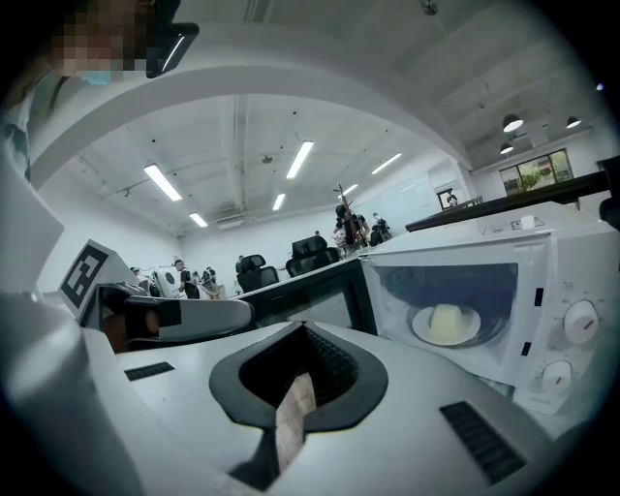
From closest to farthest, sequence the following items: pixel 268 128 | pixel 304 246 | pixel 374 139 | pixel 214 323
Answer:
pixel 214 323 < pixel 304 246 < pixel 268 128 < pixel 374 139

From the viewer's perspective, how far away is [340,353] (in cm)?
6.8

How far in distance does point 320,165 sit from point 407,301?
429.8cm

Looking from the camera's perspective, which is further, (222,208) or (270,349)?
(222,208)

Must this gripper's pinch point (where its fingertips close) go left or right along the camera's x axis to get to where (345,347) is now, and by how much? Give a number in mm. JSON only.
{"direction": "right", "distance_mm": 26}

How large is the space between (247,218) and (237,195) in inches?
37.15

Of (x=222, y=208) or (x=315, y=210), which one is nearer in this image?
(x=222, y=208)

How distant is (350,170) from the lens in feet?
14.807

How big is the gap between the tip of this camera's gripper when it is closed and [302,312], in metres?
0.223

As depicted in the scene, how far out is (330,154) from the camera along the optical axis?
3.496m

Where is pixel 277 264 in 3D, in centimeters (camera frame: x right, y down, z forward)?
(-101.4, 49.9, 448.5)

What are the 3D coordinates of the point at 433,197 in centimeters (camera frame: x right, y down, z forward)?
(370.5, -156.0, 347.9)

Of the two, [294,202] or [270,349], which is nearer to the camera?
[270,349]

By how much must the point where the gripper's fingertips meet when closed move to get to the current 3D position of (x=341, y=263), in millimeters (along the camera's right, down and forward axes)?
(80, -21, 225)

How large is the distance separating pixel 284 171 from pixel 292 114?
5.506ft

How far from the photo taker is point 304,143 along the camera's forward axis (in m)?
2.231

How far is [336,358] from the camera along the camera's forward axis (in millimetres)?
70

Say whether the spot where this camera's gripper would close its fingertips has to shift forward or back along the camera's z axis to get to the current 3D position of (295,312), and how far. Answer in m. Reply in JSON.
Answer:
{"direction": "forward", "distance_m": 0.201}

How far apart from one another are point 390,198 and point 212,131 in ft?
16.633

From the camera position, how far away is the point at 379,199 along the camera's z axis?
4.662 metres

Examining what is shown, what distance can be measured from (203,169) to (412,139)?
17.935 ft

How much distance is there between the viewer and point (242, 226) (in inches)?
180.26

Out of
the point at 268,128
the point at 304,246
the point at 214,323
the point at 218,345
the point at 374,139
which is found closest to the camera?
the point at 218,345

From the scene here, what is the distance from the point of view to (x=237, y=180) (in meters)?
3.278

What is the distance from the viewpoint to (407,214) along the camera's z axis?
162.45 inches

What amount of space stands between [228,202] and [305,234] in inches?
105.15

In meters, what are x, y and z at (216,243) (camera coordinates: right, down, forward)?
(-3.037, -0.176, 4.279)
